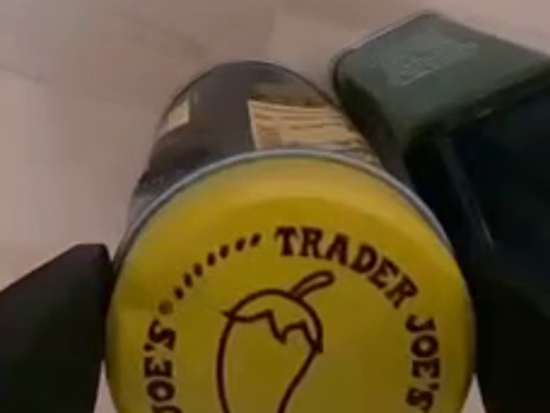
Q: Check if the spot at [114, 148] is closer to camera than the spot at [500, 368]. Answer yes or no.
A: no
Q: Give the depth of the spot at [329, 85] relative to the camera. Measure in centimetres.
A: Depth: 19.7 centimetres.
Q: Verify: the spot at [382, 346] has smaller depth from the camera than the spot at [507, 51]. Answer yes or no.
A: yes
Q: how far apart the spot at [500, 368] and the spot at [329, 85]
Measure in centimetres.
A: 11.2 centimetres
